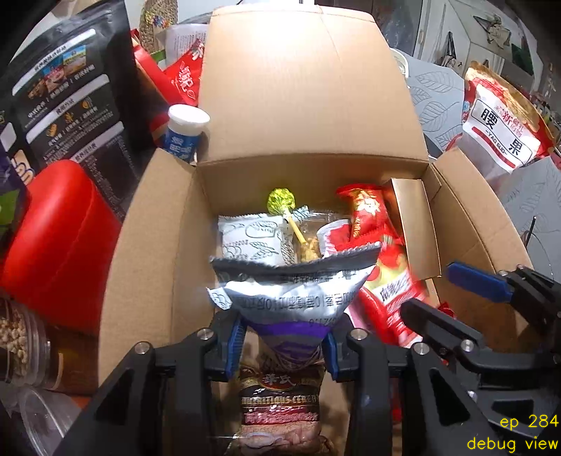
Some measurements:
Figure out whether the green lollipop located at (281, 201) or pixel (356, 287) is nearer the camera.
pixel (356, 287)
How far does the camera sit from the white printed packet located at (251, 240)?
0.164m
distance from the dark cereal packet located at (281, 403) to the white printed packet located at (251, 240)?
0.119m
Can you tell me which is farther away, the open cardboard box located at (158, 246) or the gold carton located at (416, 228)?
the gold carton
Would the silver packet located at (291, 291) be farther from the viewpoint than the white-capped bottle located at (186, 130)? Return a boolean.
false
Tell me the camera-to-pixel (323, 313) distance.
0.075m
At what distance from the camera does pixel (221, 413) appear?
0.126m
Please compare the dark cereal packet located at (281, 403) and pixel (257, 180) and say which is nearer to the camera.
the dark cereal packet located at (281, 403)
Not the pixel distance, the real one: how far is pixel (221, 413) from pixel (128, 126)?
0.253m
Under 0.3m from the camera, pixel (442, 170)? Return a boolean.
true
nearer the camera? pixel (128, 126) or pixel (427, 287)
pixel (128, 126)
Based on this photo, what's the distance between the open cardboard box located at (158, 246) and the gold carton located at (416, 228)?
0.204m
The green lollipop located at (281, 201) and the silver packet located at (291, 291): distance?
0.117m
